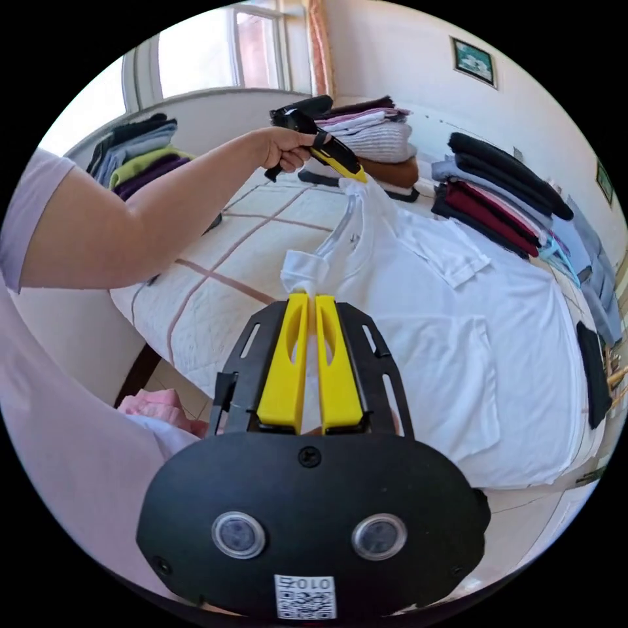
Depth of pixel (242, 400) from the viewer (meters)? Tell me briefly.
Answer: The camera is separated from pixel (242, 400) by 0.064 meters.
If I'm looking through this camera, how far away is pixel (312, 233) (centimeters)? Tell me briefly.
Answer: Relative to the camera, pixel (312, 233) sits at a depth of 38.8 centimeters.
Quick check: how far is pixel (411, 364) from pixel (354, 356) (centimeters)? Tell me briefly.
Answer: Pixel (411, 364) and pixel (354, 356) sit about 19.2 centimeters from each other.
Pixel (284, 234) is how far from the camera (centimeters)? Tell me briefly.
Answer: The depth of pixel (284, 234) is 37.8 centimeters.
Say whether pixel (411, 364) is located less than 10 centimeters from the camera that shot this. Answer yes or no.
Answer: no
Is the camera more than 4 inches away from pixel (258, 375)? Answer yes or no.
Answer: no
